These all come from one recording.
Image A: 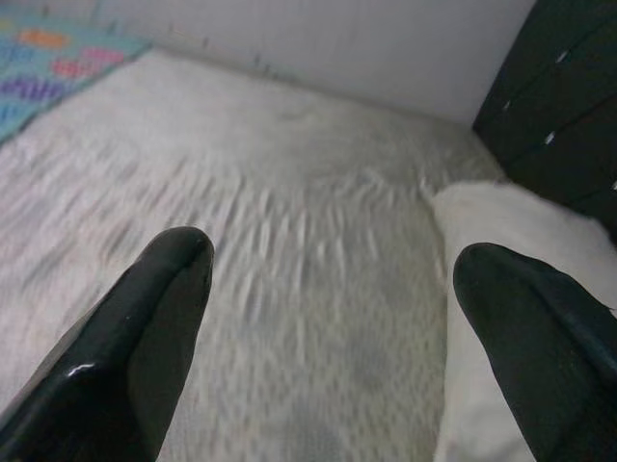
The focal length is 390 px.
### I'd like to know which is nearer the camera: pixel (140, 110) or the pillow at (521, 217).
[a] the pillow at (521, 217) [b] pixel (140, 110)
a

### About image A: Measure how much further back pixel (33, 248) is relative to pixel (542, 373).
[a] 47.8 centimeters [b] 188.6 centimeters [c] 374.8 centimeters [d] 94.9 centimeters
a

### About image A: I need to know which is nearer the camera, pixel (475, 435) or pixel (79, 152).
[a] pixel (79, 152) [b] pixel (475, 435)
b

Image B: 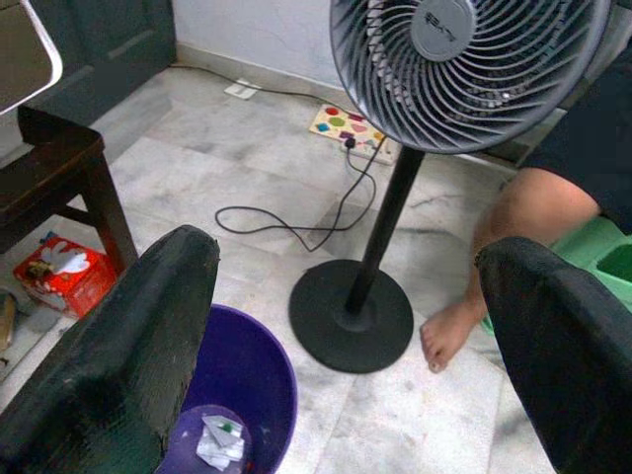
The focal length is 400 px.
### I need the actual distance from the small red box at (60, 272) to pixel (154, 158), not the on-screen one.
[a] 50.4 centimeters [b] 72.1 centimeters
a

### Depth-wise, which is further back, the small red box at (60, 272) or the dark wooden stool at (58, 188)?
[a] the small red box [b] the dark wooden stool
a

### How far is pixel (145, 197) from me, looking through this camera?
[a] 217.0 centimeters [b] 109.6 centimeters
b

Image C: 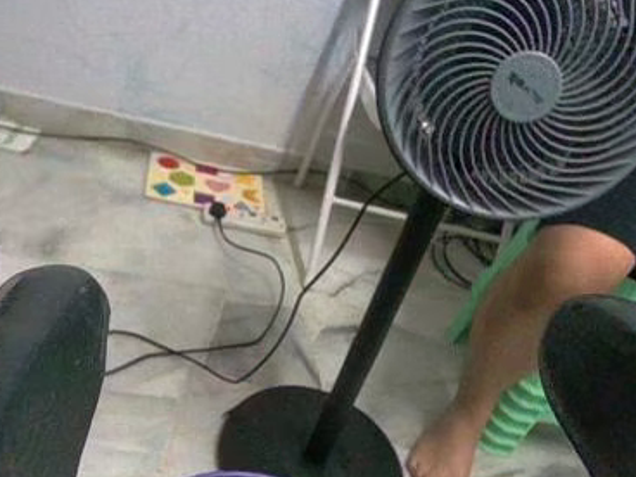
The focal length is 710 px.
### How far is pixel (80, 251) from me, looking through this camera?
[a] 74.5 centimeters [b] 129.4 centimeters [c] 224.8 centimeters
b

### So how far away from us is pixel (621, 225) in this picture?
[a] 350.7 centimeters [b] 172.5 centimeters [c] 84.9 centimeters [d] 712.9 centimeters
c

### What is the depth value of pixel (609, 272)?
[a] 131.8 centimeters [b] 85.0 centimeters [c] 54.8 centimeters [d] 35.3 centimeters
b

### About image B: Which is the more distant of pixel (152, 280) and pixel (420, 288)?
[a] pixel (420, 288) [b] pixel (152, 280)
a

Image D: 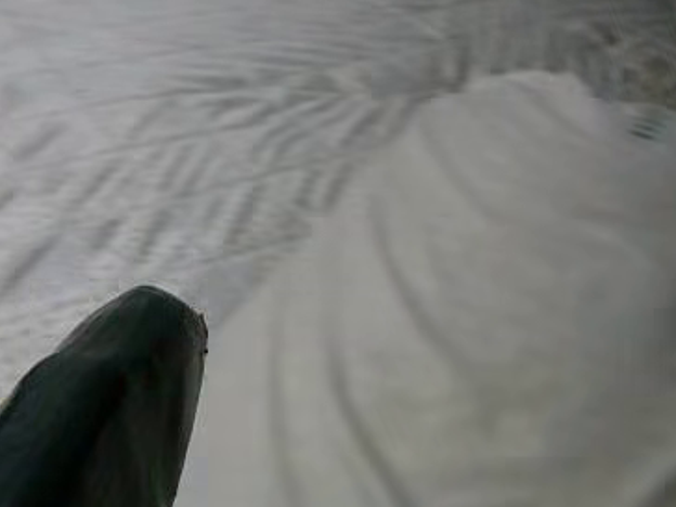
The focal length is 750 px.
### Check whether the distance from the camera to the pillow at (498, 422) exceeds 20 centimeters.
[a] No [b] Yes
b

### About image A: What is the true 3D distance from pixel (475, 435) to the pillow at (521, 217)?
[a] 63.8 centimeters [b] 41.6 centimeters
b

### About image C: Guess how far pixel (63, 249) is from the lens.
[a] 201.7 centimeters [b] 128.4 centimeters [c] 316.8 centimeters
b

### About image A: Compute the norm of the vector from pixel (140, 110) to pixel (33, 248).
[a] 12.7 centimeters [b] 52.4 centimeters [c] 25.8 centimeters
b

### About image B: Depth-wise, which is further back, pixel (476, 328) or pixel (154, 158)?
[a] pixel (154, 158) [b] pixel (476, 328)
a

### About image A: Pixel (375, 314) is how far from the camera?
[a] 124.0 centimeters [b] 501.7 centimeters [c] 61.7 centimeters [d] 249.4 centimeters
c

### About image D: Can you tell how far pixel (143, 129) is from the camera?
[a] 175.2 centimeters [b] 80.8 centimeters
b

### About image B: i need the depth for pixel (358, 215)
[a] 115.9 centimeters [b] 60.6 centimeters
a

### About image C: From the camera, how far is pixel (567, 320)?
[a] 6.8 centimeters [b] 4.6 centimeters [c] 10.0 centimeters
c

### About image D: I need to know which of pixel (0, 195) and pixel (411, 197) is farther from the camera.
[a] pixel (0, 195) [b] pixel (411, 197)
a

